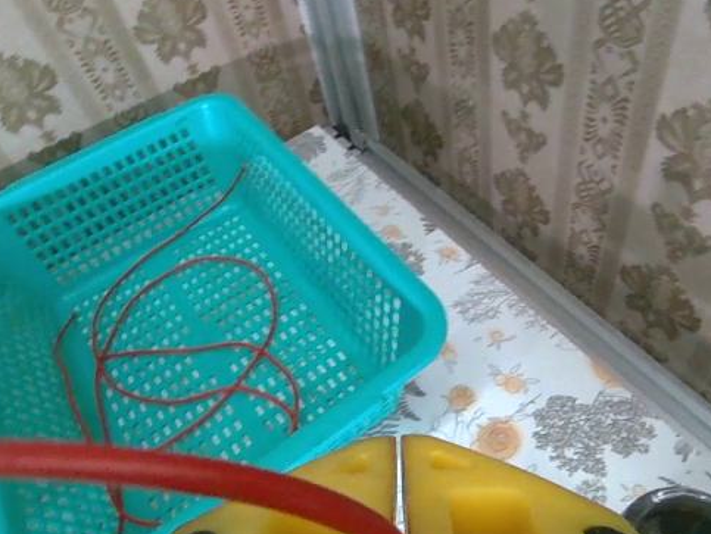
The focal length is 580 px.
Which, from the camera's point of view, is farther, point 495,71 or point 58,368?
point 58,368

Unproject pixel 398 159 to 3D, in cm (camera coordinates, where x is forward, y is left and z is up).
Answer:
(63.2, -4.8, 11.9)

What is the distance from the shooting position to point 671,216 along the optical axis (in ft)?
1.14

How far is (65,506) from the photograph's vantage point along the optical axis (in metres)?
0.35

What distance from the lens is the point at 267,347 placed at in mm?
462

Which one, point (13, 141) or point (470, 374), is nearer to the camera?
point (470, 374)

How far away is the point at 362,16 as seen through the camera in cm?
55.1

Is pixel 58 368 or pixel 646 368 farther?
pixel 58 368

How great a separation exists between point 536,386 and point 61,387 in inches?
13.85

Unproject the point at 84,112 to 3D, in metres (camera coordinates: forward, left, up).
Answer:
(0.523, 0.242, 0.139)

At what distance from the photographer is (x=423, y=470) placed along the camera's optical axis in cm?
7.9

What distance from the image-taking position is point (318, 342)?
1.500ft

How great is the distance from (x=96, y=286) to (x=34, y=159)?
4.90 inches

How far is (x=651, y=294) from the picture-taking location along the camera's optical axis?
40.6 cm

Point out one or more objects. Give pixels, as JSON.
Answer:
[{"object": "red cable", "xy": [273, 315]}]

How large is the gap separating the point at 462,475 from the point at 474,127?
0.45 metres

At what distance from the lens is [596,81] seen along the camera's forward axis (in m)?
0.34

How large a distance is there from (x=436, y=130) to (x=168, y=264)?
28.2cm
